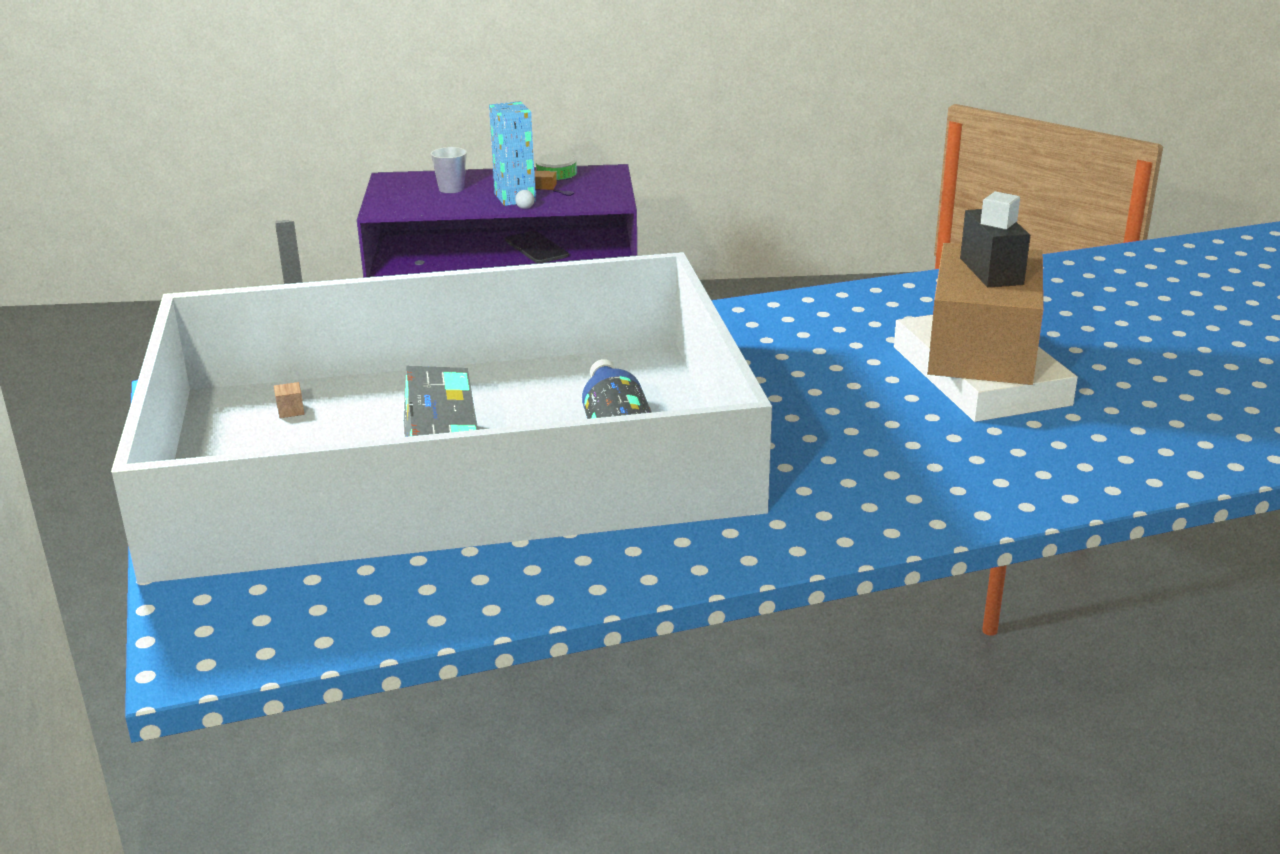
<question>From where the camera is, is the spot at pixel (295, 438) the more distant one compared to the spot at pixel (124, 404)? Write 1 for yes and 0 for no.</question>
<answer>0</answer>
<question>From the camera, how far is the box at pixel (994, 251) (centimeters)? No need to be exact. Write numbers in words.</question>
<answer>One hundred fifty centimetres</answer>
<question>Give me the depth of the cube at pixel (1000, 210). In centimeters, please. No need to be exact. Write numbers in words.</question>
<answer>One hundred fifty-one centimetres</answer>
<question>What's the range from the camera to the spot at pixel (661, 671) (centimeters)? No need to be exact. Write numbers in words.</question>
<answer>Two hundred fifty-two centimetres</answer>
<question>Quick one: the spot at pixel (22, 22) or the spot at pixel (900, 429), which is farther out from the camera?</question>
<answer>The spot at pixel (22, 22)</answer>
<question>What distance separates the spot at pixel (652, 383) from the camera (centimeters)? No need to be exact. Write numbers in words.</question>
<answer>One hundred sixty-one centimetres</answer>
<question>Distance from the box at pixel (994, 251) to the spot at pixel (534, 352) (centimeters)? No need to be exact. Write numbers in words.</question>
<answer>Fifty-five centimetres</answer>
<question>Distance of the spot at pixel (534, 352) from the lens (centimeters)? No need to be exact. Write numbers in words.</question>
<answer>One hundred sixty-seven centimetres</answer>
